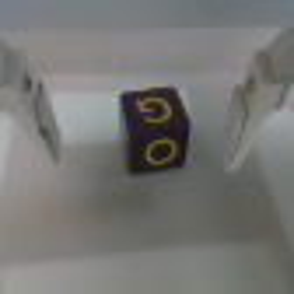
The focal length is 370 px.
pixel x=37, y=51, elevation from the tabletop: 20 mm
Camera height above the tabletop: 181 mm
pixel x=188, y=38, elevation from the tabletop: 26 mm
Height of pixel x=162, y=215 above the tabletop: 0 mm
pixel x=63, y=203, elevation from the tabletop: 0 mm
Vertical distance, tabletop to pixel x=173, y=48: 18 mm
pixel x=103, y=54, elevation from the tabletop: 16 mm
